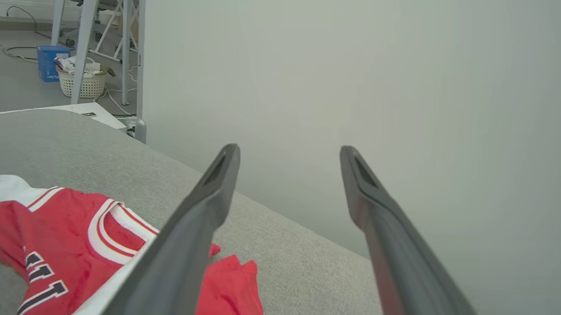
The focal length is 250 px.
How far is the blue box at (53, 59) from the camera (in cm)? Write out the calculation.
Real size ≈ 20.6 cm
Opposite edges: (53, 46), (53, 81)
Size in pixels = 81 − 46 = 35 px
Depth = focal length × real size ÷ size in pixels = 250 × 20.6 ÷ 35 = 147.1 cm
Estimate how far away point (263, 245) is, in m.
0.360
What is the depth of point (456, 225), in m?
0.488
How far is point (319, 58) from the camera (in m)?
0.524
